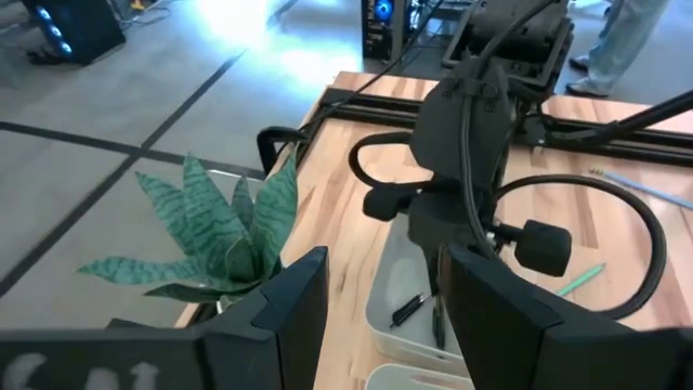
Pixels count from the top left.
[request] What is the distance between the camera and pixel (208,122)? No need to be exact.
[reply] 207 centimeters
[request] What is the distance between the camera and pixel (120,181)? No need to be exact.
[reply] 176 centimeters
[request] What is the distance between the camera and pixel (386,47)? No need to be exact.
[reply] 237 centimeters
[request] What is the distance between the camera and pixel (278,63)? No need to be exact.
[reply] 250 centimeters
[request] What is the distance between the camera and pixel (48,275)? No need to be exact.
[reply] 143 centimeters
[request] What is the distance between the camera and pixel (535,147)? No need to be exact.
[reply] 64 centimeters
[request] Distance between pixel (535,147) and pixel (386,47) please
No need to be exact.
[reply] 197 centimeters
